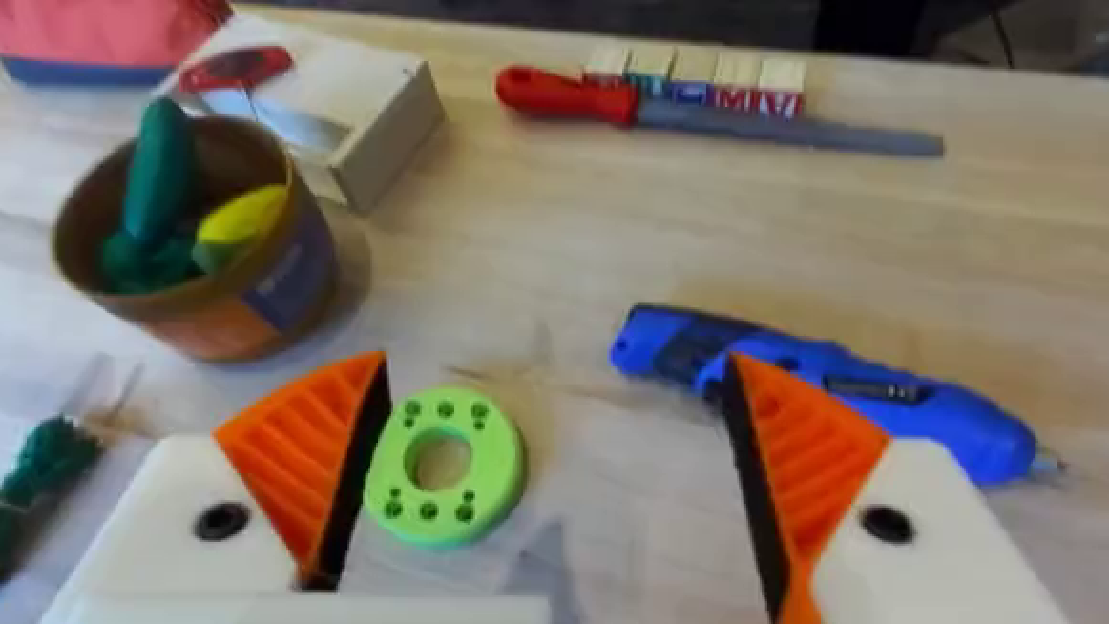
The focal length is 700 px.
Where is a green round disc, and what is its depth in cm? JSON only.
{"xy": [447, 516], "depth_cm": 35.8}
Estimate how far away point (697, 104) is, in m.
0.491
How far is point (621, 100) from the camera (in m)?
0.490
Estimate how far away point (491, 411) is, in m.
0.385
